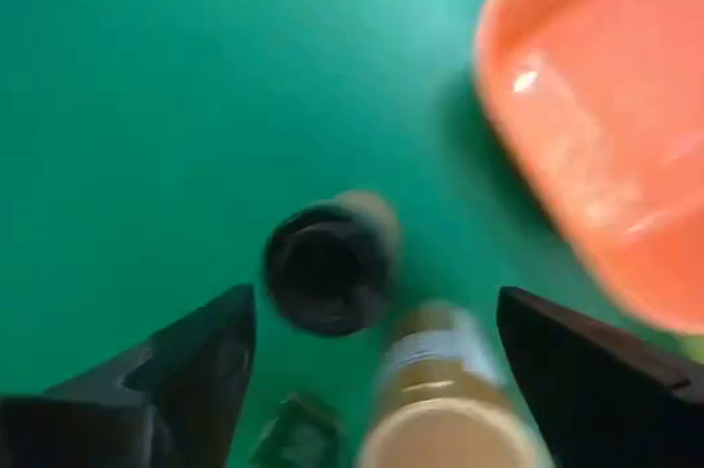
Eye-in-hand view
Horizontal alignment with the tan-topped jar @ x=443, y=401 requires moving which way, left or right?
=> right
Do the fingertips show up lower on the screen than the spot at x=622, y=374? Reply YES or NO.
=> NO.
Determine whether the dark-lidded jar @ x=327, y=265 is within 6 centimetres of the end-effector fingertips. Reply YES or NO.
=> YES.
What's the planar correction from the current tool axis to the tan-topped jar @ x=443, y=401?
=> Right by 2.2 centimetres, down by 4.3 centimetres.
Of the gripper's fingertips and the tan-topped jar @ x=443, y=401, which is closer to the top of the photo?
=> The gripper's fingertips.
